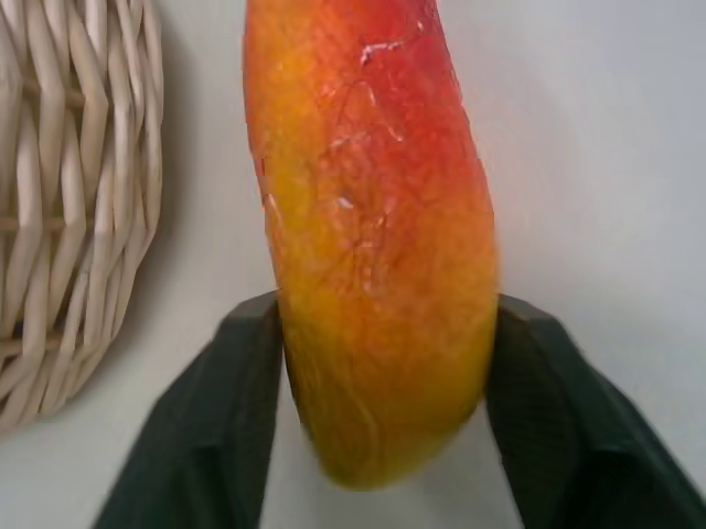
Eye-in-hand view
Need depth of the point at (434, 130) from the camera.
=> I'd estimate 6.9 cm.
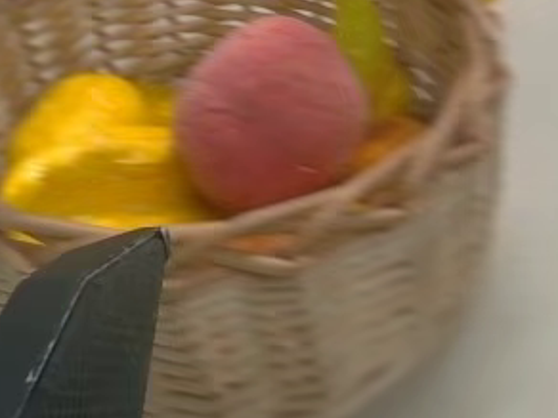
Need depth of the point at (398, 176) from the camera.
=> I'd estimate 19.4 cm.
